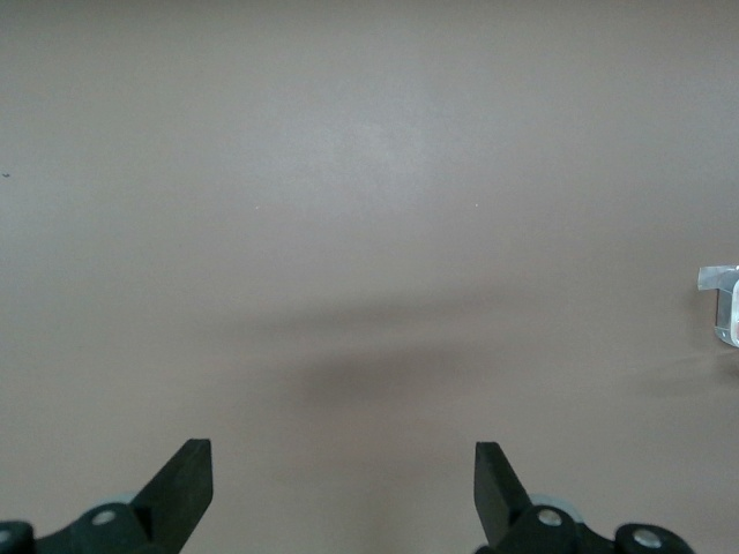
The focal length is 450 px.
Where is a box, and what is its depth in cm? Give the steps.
Location: (722, 304)
Edges: (718, 266), (718, 338)
Apparent span = 338 - 266 = 72 px
Actual span ≈ 9.7 cm
Depth = focal length · actual span / apparent span = 450 · 9.7 / 72 = 60.6 cm
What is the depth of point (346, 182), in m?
0.559
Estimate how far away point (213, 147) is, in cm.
55.1
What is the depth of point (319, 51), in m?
0.535
